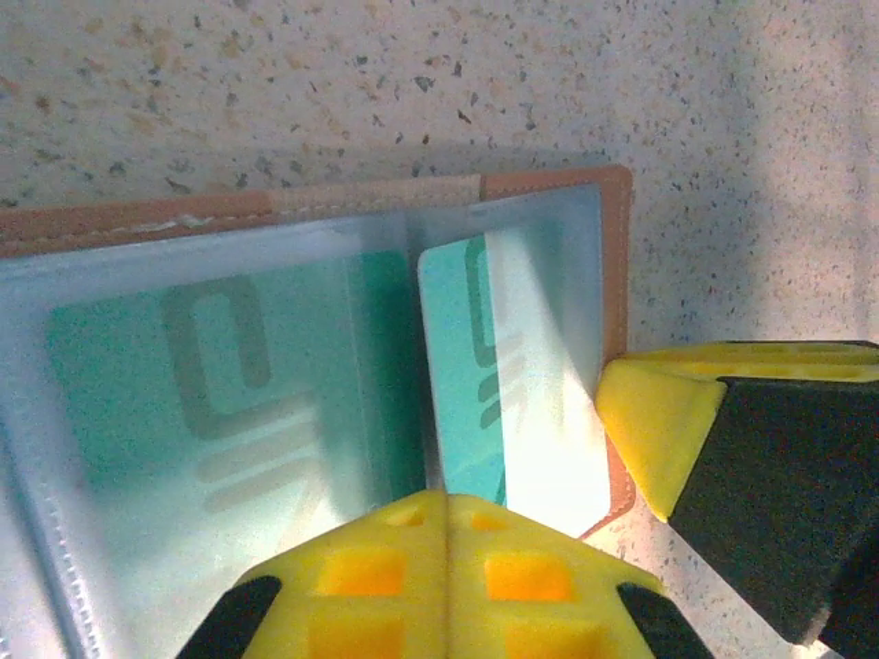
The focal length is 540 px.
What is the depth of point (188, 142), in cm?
9.0
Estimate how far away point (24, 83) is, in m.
0.077
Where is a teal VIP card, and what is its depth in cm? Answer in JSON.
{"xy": [242, 408], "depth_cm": 9.1}
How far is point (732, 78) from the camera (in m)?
0.183
